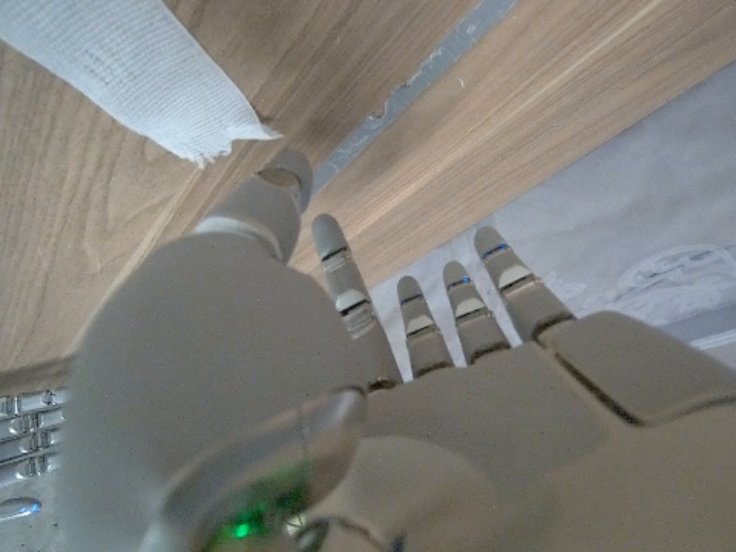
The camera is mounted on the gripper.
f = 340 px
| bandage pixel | (151, 77) |
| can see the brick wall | no |
